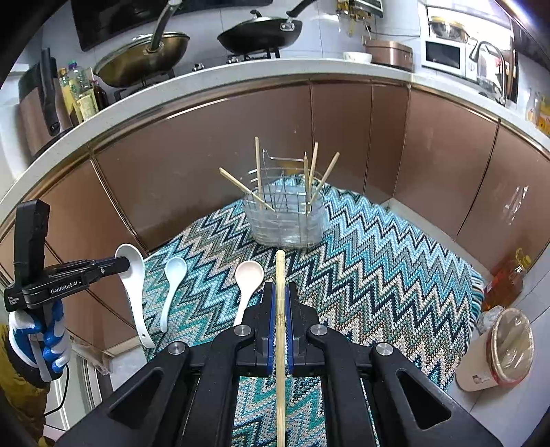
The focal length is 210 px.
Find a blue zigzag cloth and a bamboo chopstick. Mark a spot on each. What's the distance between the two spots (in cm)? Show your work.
Blue zigzag cloth: at (377, 280), depth ≈ 34.1 cm
Bamboo chopstick: at (224, 173), depth ≈ 31.8 cm
Gap in the image plane ≈ 31.5 cm
Depth gap = 34.1 - 31.8 = 2.3 cm
Distance = sqrt(gap in the image plane^2 + depth gap^2) = sqrt(31.5^2 + 2.3^2) = 31.6 cm
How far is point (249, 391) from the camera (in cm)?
22.9
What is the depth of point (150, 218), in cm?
45.8
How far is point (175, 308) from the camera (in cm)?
33.4
